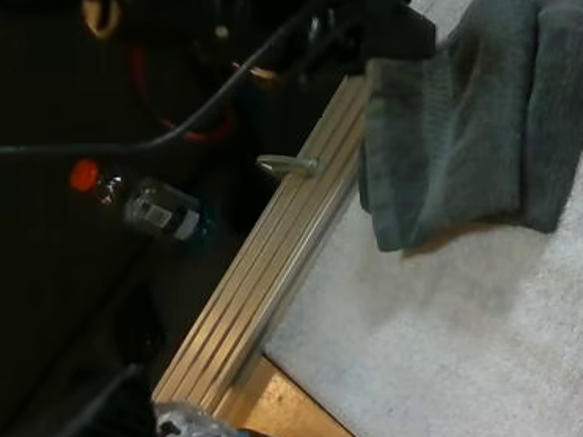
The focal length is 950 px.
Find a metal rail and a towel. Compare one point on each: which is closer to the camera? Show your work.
Metal rail: at (289, 242), depth ≈ 74.1 cm
Towel: at (486, 117), depth ≈ 60.0 cm
Comparison: 60.0 < 74.1
Answer: towel
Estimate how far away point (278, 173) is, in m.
0.786
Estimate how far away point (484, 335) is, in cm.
55.5
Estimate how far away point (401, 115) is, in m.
0.653
